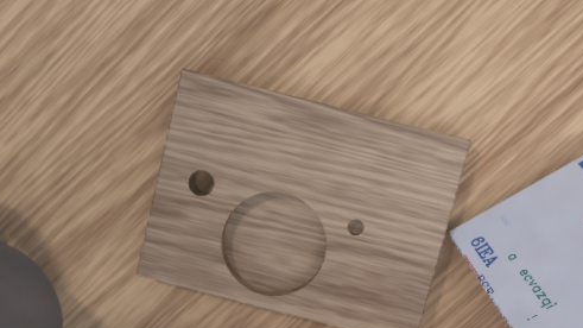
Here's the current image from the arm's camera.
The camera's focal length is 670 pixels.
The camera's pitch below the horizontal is 84°.
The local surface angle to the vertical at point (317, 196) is 90°.
